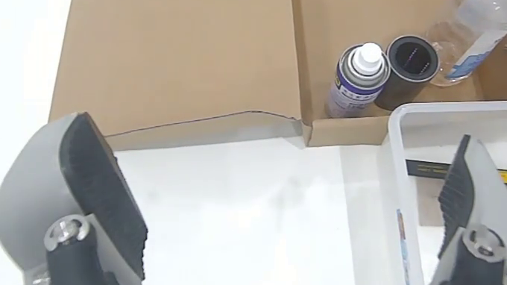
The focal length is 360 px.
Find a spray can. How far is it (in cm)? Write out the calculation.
Position in the image: (364, 65)
Opposite edges: (335, 75), (382, 89)
Size in pixels = √((382 - 335)² + (89 - 75)²) = 49 px
True size ≈ 4.0 cm
Depth = focal length × true size / size in pixels = 360 × 4.0 / 49 = 29.4 cm
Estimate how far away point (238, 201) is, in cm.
35.4
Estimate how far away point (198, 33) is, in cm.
37.3
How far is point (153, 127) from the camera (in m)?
0.30
